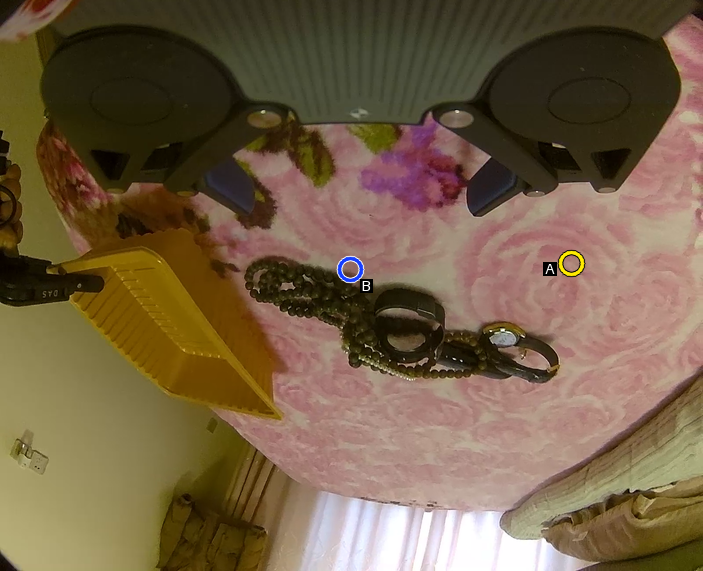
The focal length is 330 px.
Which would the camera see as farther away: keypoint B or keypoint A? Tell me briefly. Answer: Farther: keypoint B
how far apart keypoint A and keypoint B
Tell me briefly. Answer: 16.0 cm
